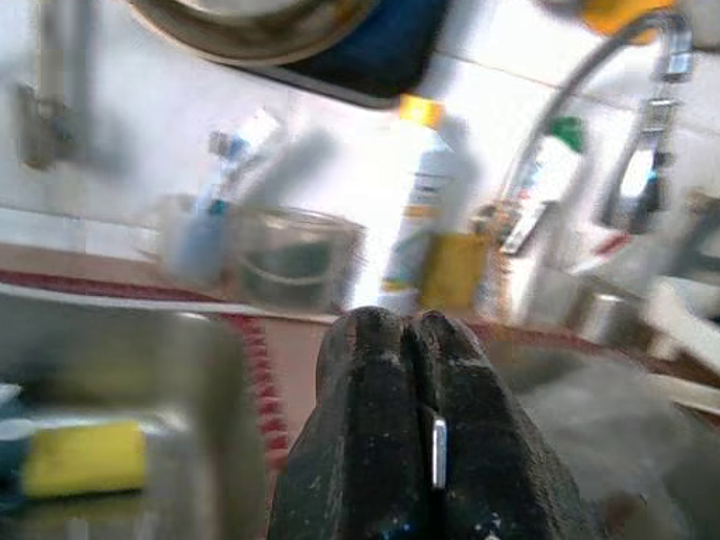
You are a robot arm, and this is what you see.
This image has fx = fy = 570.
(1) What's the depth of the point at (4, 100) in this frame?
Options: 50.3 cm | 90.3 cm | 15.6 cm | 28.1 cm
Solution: 50.3 cm
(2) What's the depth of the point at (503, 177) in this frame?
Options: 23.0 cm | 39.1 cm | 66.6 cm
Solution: 66.6 cm
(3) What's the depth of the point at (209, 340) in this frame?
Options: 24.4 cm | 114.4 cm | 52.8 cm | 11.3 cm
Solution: 52.8 cm
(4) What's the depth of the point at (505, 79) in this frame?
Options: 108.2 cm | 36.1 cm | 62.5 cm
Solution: 62.5 cm
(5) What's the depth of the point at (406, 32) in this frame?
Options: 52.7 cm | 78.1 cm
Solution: 52.7 cm
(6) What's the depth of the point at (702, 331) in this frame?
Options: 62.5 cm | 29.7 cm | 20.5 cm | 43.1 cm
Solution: 62.5 cm
